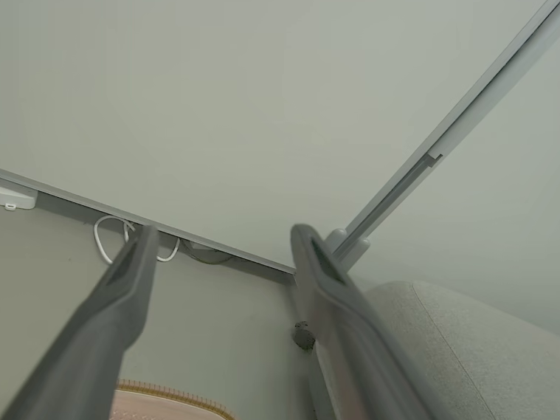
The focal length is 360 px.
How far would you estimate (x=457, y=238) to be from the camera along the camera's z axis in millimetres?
993

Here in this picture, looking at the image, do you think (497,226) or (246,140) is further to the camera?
(497,226)

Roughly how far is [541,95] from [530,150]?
0.434 feet

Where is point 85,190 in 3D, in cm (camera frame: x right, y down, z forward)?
(-39.7, -4.1, 69.6)

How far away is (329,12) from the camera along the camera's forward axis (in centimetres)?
60.3

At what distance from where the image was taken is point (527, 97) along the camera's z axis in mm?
776

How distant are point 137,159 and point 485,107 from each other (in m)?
0.71

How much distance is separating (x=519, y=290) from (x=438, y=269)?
1.099 ft

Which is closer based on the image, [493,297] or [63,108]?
[63,108]

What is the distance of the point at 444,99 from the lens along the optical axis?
0.75 m

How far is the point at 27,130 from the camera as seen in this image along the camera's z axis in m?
0.60

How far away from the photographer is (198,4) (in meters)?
0.55

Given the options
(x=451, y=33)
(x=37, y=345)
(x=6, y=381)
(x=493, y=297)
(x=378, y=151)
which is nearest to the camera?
(x=6, y=381)

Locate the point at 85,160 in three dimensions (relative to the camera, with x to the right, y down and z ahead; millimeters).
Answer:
(-378, -96, 660)

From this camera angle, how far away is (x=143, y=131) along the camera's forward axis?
652 mm

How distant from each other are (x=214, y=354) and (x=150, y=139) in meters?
0.44

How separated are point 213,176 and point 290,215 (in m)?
0.21

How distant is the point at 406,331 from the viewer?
0.57 metres

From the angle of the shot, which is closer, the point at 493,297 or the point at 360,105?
the point at 360,105

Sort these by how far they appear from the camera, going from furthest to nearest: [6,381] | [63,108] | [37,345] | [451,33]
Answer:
[451,33] → [63,108] → [37,345] → [6,381]

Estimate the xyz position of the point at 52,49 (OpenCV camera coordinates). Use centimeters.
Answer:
(-36.7, -26.2, 53.8)

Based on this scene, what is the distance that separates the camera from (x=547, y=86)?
2.521 feet

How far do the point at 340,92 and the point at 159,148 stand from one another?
1.181 feet
